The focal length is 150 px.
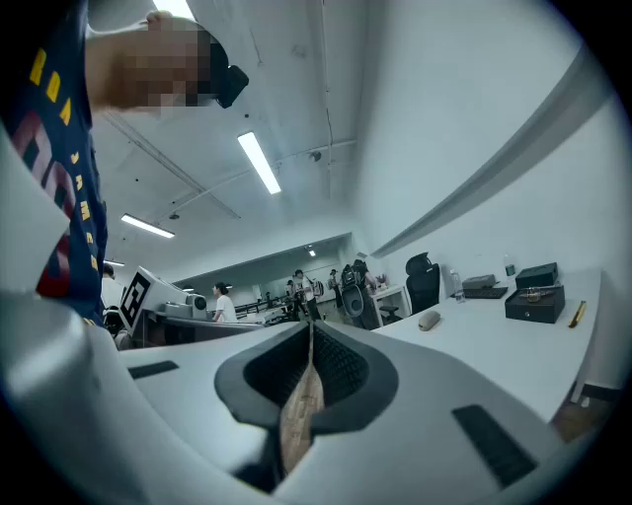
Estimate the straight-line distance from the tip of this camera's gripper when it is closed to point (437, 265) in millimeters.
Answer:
1722

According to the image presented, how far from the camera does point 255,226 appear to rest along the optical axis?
3.587 m

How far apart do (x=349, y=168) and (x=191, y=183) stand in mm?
2932

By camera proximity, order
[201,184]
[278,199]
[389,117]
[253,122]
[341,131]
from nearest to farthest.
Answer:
[389,117]
[253,122]
[341,131]
[201,184]
[278,199]

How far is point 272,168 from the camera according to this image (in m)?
2.202

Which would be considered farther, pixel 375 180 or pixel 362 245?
pixel 362 245

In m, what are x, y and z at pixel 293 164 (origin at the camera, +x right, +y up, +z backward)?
(-0.359, 1.475, -2.391)

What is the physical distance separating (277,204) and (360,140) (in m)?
2.342

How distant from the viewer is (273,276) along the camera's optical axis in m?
4.469

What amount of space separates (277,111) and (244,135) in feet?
1.781

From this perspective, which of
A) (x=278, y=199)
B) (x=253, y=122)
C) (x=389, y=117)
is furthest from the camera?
(x=278, y=199)

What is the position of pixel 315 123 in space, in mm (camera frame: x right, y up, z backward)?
(15, 1694, -1678)

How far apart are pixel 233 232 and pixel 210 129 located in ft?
8.443

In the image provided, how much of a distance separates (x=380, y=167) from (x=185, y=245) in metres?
5.030

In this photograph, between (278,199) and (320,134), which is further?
(278,199)

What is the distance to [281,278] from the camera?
445.8cm

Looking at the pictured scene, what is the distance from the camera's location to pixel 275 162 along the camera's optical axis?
2.095 metres

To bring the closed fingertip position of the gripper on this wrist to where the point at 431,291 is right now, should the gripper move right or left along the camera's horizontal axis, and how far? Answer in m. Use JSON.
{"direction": "right", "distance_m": 1.131}

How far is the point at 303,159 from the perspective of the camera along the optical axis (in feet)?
7.618

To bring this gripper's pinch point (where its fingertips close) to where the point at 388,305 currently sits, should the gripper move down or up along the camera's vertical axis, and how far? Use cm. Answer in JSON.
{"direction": "down", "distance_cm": 115.4}

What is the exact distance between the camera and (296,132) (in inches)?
69.70

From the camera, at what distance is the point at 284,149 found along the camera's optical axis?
2007mm

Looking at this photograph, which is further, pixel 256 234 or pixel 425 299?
pixel 256 234

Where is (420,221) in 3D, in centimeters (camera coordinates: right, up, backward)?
(112.5, 29.3, -139.0)

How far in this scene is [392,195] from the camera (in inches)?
64.46

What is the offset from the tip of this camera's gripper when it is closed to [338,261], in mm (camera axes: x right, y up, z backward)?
(736, -345, -4437)

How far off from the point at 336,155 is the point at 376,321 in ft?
9.293
